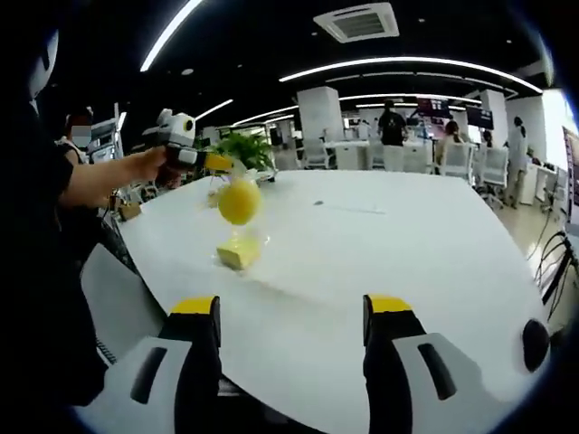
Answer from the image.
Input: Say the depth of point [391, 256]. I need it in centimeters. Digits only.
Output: 35.8
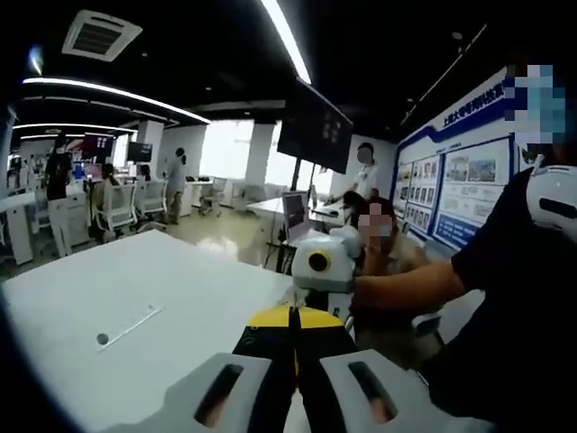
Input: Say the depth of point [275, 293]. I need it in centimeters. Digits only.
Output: 66.2
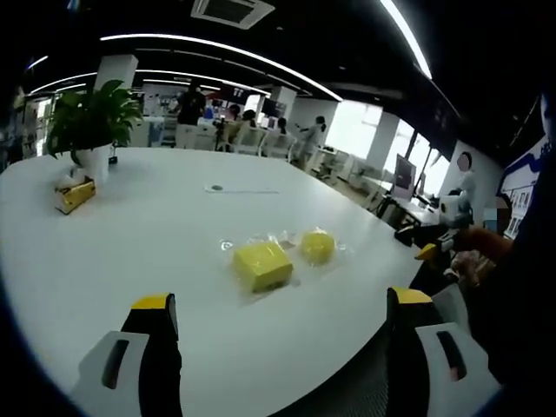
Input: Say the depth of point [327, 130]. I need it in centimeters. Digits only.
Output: 577.2
